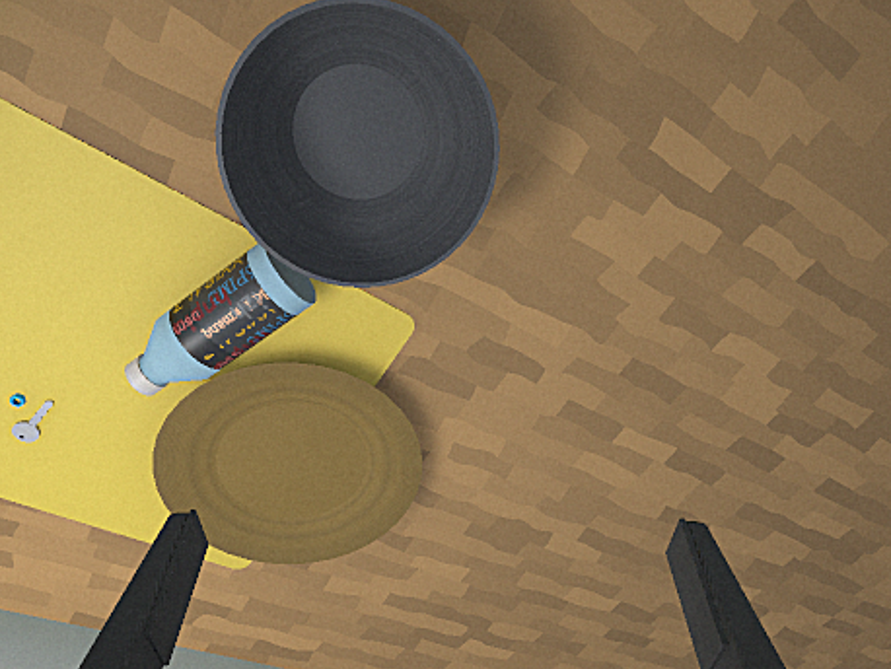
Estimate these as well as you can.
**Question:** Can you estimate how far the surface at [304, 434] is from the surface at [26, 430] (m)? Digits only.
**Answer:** 0.23

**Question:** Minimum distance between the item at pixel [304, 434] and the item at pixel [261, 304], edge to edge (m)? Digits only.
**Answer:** 0.01

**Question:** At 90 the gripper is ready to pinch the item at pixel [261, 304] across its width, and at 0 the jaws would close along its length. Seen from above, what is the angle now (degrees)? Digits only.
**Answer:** 34

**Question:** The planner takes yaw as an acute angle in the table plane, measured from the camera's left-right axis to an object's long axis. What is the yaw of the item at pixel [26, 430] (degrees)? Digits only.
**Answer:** 53

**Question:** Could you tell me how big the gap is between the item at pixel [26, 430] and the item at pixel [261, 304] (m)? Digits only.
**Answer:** 0.09

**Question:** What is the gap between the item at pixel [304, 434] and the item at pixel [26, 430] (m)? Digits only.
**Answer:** 0.08

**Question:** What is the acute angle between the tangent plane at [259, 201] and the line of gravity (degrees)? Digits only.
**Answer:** 25

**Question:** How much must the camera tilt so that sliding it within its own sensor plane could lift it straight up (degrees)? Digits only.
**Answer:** 60

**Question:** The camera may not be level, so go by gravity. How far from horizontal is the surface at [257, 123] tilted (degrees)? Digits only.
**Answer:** 52

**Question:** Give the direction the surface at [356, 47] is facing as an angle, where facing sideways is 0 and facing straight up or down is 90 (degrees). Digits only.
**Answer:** 46

